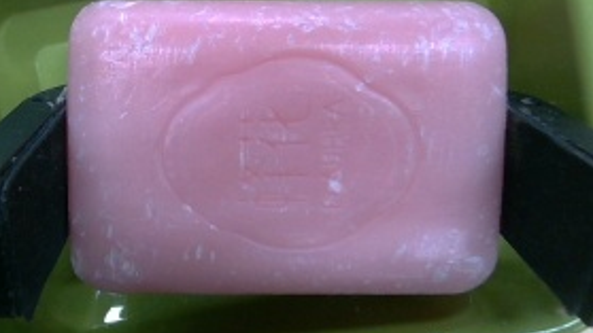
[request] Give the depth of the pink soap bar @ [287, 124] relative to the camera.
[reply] About 0.071 m.
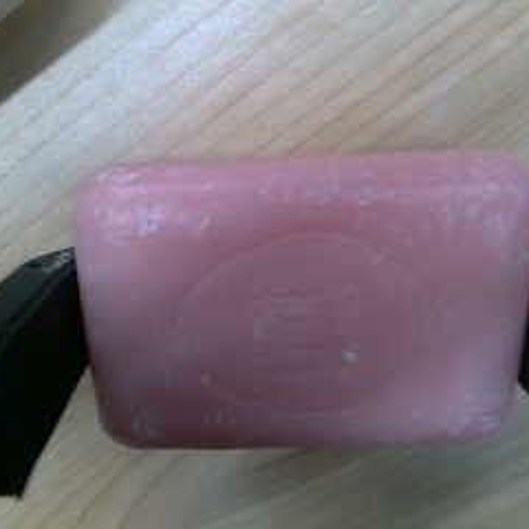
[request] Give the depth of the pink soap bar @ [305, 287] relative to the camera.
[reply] About 0.069 m.
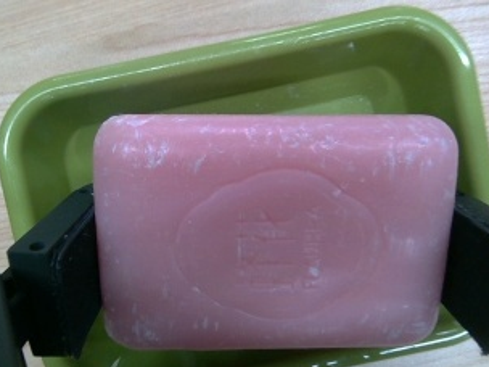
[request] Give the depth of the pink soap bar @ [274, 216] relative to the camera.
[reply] About 0.071 m.
